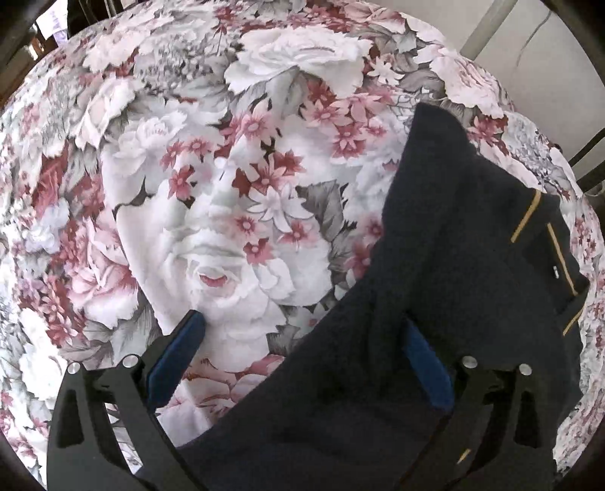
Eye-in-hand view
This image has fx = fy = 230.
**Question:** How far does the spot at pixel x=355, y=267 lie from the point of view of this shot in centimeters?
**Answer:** 11.2

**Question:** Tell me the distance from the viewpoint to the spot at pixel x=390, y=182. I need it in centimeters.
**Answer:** 11.8

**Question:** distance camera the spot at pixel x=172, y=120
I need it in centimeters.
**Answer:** 10.9

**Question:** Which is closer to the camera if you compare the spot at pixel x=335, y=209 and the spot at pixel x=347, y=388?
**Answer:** spot at pixel x=347, y=388

